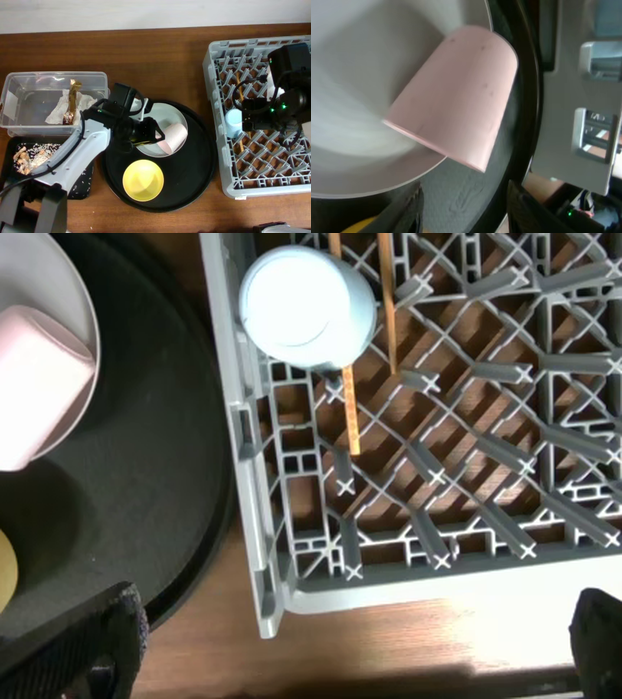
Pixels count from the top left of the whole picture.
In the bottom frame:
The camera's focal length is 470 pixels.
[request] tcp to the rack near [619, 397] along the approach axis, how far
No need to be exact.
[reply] About 0.26m.
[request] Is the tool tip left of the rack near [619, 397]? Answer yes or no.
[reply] Yes.
